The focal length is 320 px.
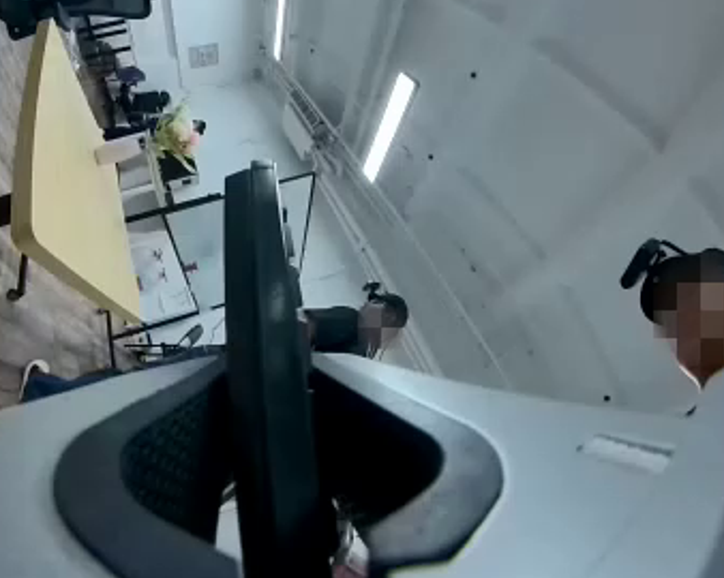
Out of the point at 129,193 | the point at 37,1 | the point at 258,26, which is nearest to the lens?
the point at 37,1

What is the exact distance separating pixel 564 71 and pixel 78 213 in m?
3.195

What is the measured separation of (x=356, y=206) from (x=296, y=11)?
3.136 meters

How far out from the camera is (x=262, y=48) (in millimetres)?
4705

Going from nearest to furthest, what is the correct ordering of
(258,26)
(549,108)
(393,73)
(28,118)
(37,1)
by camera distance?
(28,118) < (37,1) < (549,108) < (393,73) < (258,26)

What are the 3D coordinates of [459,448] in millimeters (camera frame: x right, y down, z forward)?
(22, 35, 72)

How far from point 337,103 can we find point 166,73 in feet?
10.940

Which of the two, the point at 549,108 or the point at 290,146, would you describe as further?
the point at 290,146

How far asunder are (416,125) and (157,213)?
3227mm

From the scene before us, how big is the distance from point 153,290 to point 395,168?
135.27 inches

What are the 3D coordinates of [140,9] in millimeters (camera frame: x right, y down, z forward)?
(-1048, -1360, 948)

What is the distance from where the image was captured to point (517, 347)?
3.830 m

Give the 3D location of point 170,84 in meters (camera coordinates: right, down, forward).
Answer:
(-3.453, -3.716, 4.437)

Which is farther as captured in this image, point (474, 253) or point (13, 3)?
point (474, 253)

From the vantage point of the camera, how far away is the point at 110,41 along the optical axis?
2.998m

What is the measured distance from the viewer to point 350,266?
4206mm

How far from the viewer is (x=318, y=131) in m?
4.143

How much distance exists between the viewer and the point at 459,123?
3172mm

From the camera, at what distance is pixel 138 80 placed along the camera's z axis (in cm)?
364.3

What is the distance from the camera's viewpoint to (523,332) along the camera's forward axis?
12.107 feet

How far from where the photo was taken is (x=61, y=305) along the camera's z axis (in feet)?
5.121

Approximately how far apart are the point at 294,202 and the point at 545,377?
3.361 metres

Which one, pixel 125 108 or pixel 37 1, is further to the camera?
pixel 125 108
